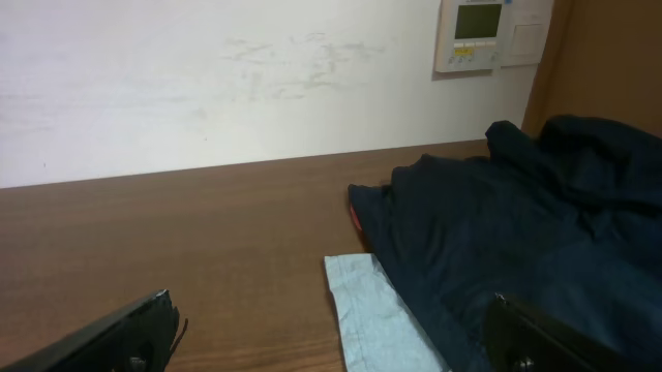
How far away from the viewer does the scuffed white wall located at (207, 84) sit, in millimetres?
552 mm.

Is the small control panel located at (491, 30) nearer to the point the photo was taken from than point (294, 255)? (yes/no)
No.

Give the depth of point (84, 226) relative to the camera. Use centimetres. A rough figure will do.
45 cm.

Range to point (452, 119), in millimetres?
676 mm.

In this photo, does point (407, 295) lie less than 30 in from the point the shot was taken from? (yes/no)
Yes.

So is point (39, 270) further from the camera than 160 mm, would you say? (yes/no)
Yes.

